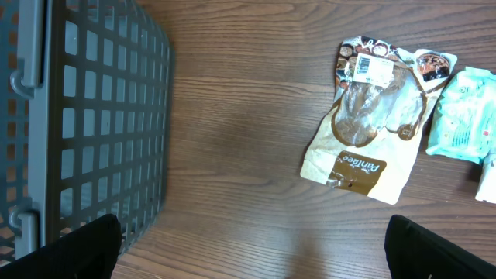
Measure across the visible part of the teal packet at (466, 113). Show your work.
Physical size ≈ 12.3 cm
Edges: (458, 158), (475, 68)
Apparent size = √((475 − 458)² + (158 − 68)²) = 92 px
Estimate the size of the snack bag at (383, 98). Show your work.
Physical size ≈ 21.8 cm
Edges: (353, 191), (400, 48)
Apparent size = √((400 − 353)² + (191 − 48)²) = 151 px
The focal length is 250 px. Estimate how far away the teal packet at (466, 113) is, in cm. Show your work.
Depth = focal length × physical size ÷ apparent size = 250 × 12.3 ÷ 92 = 33.4 cm
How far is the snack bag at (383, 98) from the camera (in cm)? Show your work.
Depth = focal length × physical size ÷ apparent size = 250 × 21.8 ÷ 151 = 36.1 cm
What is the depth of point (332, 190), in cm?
40.6
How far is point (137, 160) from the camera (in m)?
0.35
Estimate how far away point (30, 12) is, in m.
0.17
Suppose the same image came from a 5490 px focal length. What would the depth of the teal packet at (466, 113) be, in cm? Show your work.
Depth = focal length × physical size ÷ apparent size = 5490 × 12.3 ÷ 92 = 734.0 cm
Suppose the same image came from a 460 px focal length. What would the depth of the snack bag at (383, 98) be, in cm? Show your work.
Depth = focal length × physical size ÷ apparent size = 460 × 21.8 ÷ 151 = 66.4 cm
